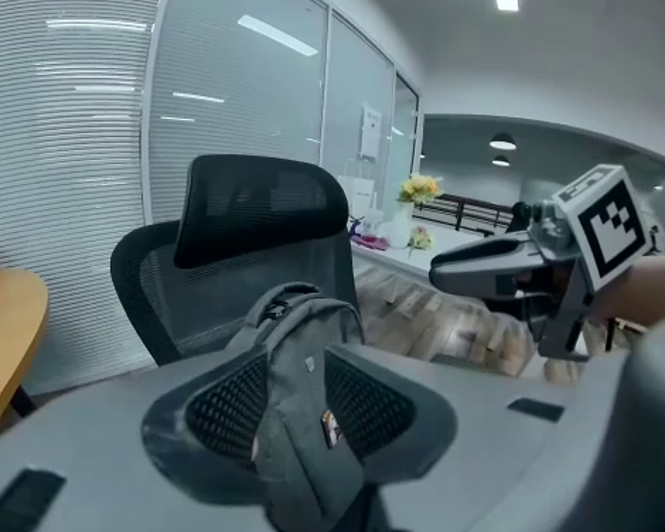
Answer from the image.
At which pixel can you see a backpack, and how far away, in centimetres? [304, 432], 27.0 centimetres
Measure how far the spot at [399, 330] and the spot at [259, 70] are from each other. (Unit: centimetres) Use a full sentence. The vector from the spot at [399, 330] to the spot at [259, 70] has a length of 195.8 centimetres.
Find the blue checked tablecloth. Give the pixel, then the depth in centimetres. I can't spot any blue checked tablecloth.
